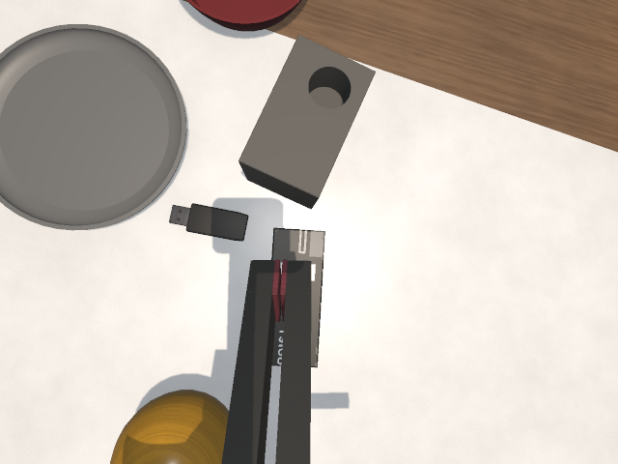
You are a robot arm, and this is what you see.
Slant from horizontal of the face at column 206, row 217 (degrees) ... 0
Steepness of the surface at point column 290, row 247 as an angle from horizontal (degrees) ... 0
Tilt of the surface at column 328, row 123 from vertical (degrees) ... 90
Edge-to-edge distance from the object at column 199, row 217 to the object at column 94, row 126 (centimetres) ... 1.0
